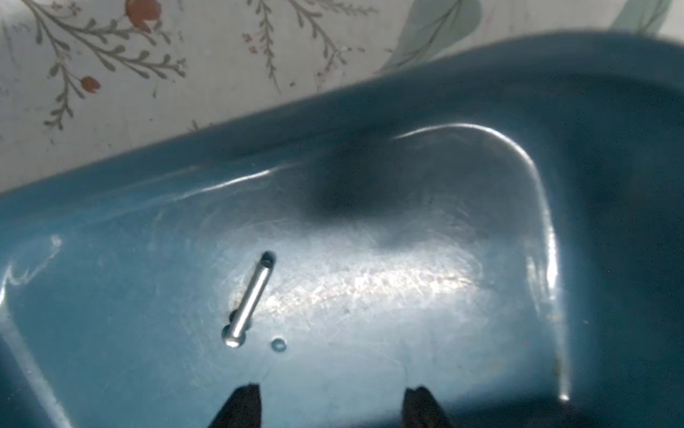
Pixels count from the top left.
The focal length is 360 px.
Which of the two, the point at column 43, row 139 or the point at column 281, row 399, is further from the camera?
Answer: My answer is the point at column 281, row 399.
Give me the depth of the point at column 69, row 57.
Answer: That's 11.8 centimetres.
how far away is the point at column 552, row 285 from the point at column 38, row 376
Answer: Estimated: 20.7 centimetres.
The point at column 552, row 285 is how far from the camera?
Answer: 13.0 centimetres, roughly.
